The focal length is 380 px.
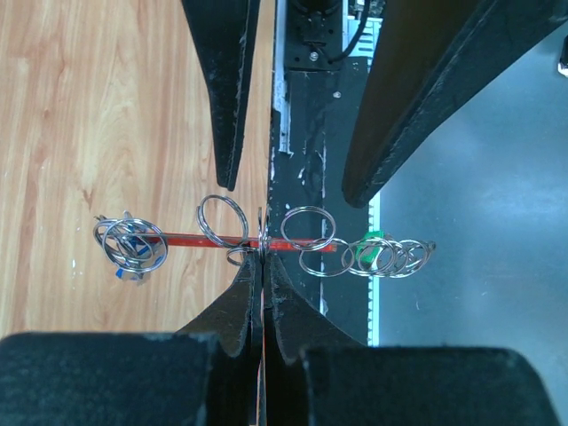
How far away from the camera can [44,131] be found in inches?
16.77

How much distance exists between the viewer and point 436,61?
3.39 inches

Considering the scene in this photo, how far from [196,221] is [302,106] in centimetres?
18.6

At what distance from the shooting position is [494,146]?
48.5 centimetres

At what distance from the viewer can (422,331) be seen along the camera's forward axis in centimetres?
44.2

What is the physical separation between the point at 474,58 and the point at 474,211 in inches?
16.97

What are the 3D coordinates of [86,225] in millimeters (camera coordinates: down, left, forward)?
(14, 221, 417)

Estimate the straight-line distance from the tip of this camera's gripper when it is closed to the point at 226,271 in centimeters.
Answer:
28.9

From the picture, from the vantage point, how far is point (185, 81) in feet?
1.487

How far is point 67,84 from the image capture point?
0.436 meters

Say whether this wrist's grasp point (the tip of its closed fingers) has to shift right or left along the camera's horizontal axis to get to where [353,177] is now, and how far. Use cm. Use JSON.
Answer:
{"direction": "right", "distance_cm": 3.1}

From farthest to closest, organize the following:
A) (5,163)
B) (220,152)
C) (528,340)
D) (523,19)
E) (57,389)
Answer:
(528,340) → (5,163) → (220,152) → (523,19) → (57,389)

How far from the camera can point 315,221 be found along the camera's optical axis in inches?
17.52

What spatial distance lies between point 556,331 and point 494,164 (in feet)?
0.688

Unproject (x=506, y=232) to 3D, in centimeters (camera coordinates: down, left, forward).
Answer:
(2.3, -26.7, 47.1)

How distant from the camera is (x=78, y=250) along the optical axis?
41.3cm

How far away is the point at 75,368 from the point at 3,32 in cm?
56.2

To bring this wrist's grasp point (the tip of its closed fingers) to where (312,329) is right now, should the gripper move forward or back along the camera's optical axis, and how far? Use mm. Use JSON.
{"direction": "back", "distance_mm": 70}

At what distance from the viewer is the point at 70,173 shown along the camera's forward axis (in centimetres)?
42.3

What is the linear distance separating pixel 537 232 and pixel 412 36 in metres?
0.471

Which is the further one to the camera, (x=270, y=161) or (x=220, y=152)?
(x=270, y=161)

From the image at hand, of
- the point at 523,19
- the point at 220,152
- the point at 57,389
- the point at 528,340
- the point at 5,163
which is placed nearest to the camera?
the point at 57,389

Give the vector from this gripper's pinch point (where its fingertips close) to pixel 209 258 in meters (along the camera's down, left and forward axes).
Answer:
(0.033, 0.075, 0.280)

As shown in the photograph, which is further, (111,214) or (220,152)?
(111,214)

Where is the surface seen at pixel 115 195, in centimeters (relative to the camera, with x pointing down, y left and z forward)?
(-2.0, 19.1, 42.6)

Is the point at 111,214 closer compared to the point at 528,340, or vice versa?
the point at 111,214
